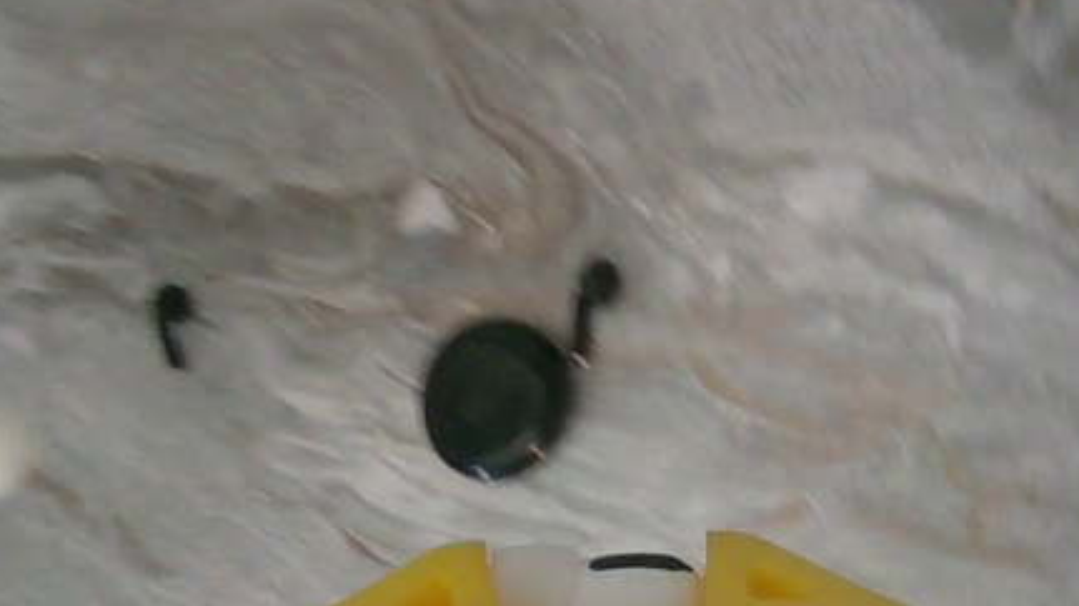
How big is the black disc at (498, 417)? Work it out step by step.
Actual size ≈ 4.5 cm
Edge pixels: (498, 321), (498, 477)
Apparent size = 477 - 321 = 156 px
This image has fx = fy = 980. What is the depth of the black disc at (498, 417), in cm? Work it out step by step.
Distance = focal length * actual size / apparent size = 980 * 4.5 / 156 = 28.3 cm
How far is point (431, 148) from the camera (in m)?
0.332
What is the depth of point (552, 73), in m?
0.318
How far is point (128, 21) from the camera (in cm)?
40.0
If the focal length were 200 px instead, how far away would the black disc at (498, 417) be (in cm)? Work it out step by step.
Distance = focal length * actual size / apparent size = 200 * 4.5 / 156 = 5.8 cm
